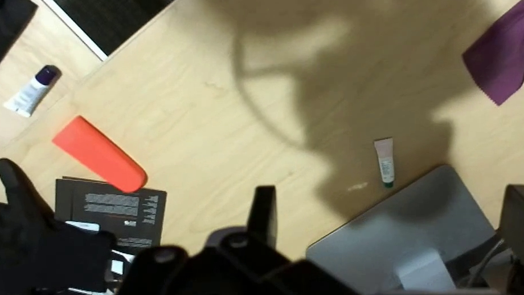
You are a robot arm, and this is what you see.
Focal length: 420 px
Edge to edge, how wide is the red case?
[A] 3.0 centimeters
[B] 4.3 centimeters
B
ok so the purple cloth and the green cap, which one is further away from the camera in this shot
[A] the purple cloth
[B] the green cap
B
